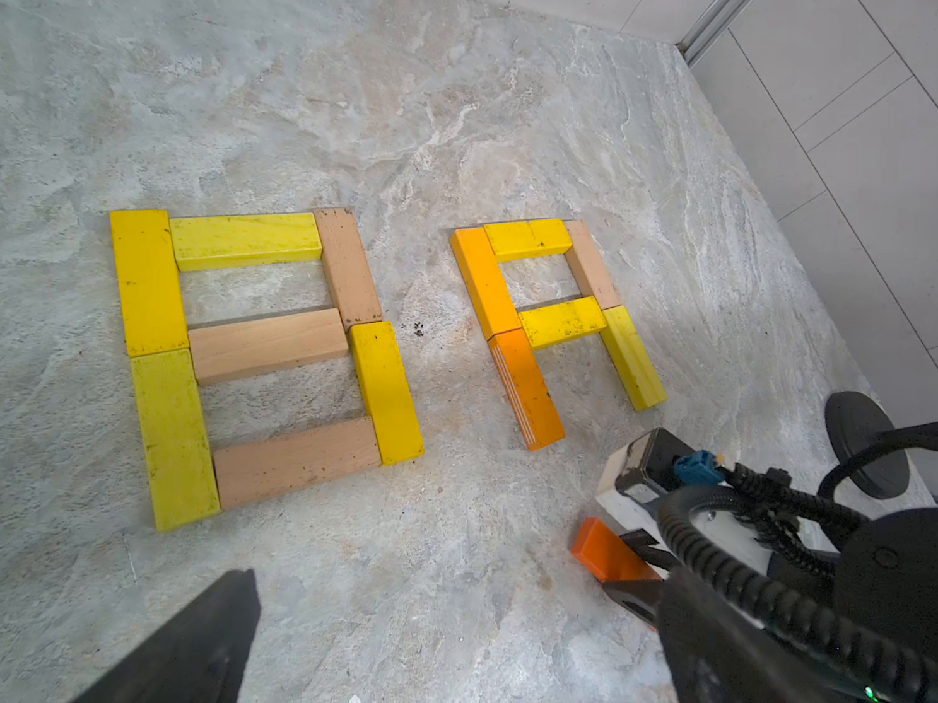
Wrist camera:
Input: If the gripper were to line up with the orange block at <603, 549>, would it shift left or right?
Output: Right.
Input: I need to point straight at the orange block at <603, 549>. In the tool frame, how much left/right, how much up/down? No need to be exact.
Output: 4 in right / 6 in down.
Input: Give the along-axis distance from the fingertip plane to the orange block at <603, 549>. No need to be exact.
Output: Approximately 5 in.
